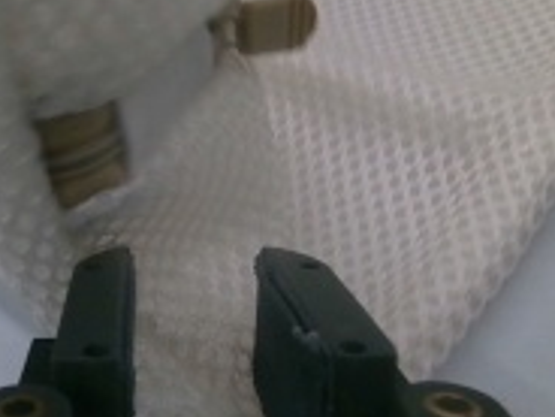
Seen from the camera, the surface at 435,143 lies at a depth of 16.3 centimeters.
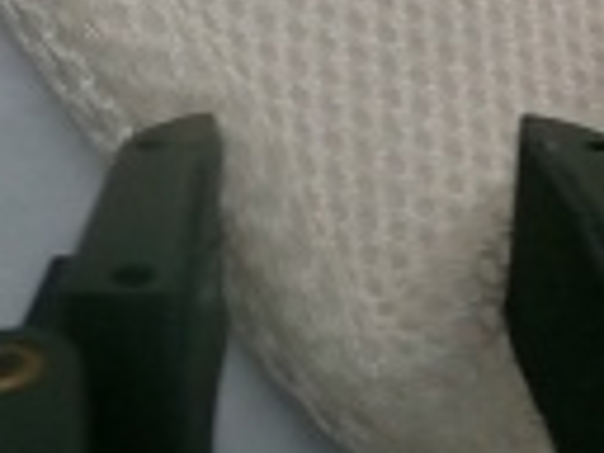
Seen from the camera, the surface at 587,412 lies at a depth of 8.4 centimeters.
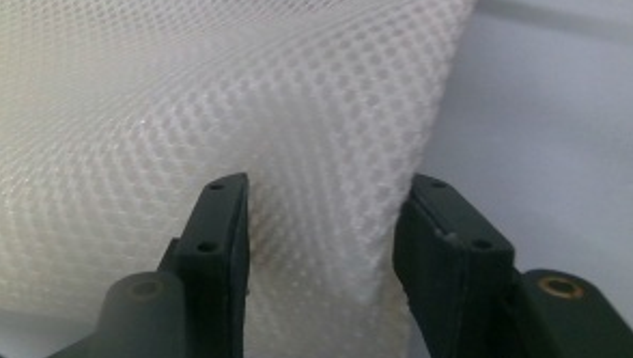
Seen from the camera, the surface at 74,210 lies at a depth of 11.4 centimeters.
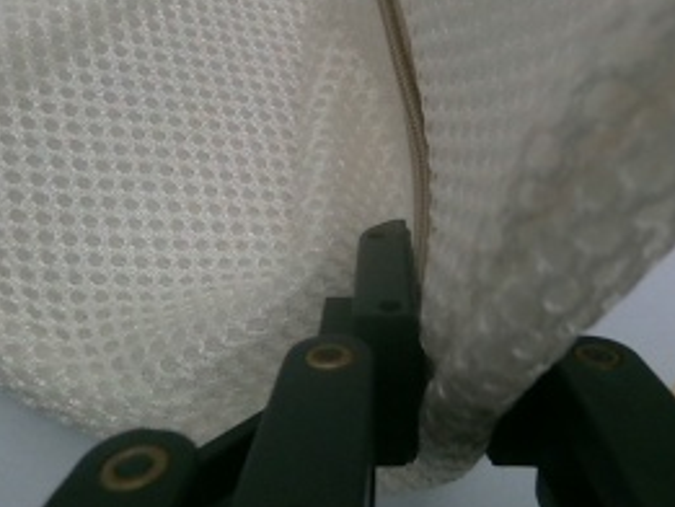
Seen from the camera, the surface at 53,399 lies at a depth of 10.1 centimeters.
